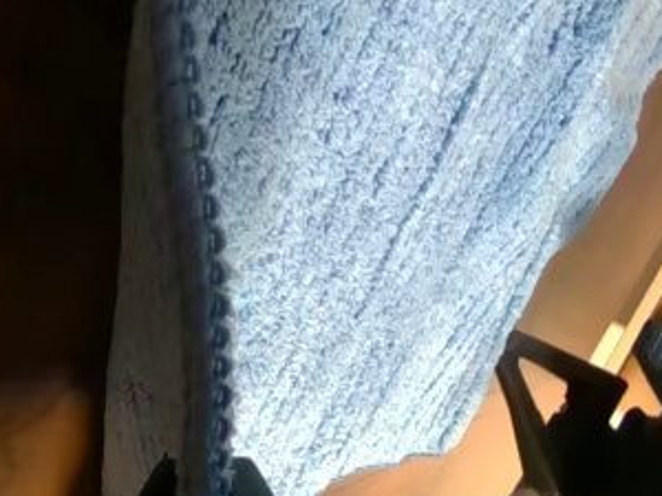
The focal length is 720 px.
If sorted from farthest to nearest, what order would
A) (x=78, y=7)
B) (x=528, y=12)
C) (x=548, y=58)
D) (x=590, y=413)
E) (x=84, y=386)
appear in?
(x=590, y=413)
(x=548, y=58)
(x=528, y=12)
(x=84, y=386)
(x=78, y=7)

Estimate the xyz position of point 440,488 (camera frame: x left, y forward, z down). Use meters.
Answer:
(-0.060, 0.431, 0.138)

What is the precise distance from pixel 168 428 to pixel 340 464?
0.137 meters

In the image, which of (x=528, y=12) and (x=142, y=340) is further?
(x=528, y=12)

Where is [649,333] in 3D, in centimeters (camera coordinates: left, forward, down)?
(-10.8, 27.4, 3.0)

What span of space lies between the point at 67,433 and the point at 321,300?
0.064 metres

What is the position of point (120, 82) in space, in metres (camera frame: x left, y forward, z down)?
(0.025, 0.083, -0.020)

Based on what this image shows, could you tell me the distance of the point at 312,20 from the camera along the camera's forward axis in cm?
10.5

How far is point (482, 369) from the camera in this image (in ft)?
0.982

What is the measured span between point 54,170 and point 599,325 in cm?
71.1

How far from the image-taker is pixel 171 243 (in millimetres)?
78

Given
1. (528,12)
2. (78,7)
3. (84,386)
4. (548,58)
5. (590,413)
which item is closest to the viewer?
(78,7)

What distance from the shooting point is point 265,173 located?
0.374ft

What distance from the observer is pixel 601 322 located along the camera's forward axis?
739 millimetres

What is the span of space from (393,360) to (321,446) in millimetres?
35

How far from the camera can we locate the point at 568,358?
0.361 m

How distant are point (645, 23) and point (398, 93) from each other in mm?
167

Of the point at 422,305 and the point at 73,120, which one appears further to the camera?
the point at 422,305

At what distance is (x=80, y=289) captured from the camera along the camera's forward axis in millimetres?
94

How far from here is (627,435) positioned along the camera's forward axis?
351mm

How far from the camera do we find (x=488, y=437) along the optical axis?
48.7 cm

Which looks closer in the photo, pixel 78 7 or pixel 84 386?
pixel 78 7

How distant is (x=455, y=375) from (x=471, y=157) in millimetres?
112
